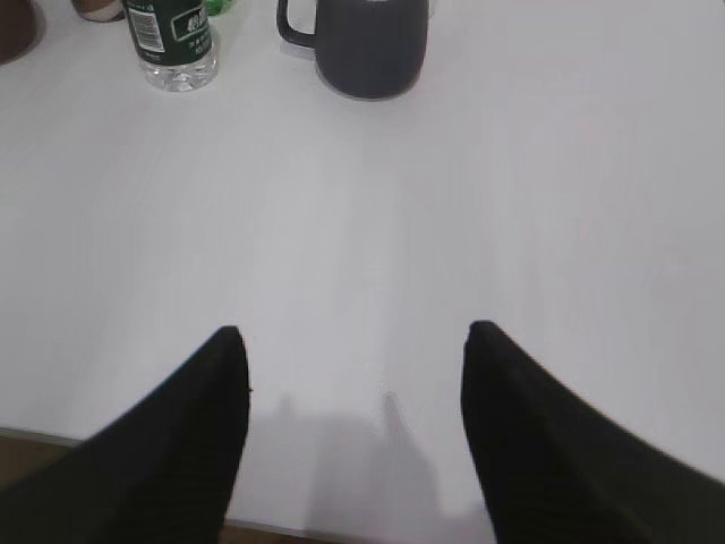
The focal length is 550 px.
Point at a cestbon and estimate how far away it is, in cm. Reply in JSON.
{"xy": [173, 43], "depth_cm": 40.0}
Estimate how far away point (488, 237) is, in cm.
36.5
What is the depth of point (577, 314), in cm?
33.3
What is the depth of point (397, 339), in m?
0.32
